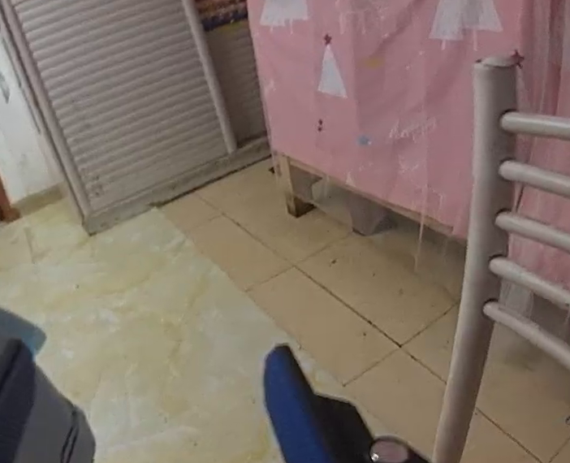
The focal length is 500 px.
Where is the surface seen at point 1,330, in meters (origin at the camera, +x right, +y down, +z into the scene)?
(-0.226, 0.082, 0.352)

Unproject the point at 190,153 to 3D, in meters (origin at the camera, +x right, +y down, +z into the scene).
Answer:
(-0.413, -0.345, 2.174)

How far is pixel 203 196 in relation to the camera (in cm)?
213.7

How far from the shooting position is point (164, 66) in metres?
1.963

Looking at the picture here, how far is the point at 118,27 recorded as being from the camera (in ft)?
5.894

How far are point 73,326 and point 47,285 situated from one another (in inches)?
13.39

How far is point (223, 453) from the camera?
1.041m

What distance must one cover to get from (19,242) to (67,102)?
0.765m

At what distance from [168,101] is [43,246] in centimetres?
85.0

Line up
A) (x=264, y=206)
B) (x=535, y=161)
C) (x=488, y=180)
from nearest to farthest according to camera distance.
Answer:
(x=488, y=180) < (x=535, y=161) < (x=264, y=206)

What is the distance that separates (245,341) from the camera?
1.349 m

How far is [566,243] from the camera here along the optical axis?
28.1 centimetres

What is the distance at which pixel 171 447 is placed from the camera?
1069 millimetres

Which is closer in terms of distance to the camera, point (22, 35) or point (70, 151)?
point (22, 35)

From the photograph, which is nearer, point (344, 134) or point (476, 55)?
point (476, 55)

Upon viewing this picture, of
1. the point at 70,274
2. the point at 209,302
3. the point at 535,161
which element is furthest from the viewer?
the point at 70,274

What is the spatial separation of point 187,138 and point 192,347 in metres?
1.083

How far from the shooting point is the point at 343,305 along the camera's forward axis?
1415mm

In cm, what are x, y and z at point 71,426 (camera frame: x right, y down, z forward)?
(-17.9, 17.4, 38.5)

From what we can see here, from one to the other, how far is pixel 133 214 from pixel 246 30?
38.72 inches

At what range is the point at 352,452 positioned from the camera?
8.3 centimetres

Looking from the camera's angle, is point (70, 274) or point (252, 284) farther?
point (70, 274)

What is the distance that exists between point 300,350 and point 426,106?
0.686m
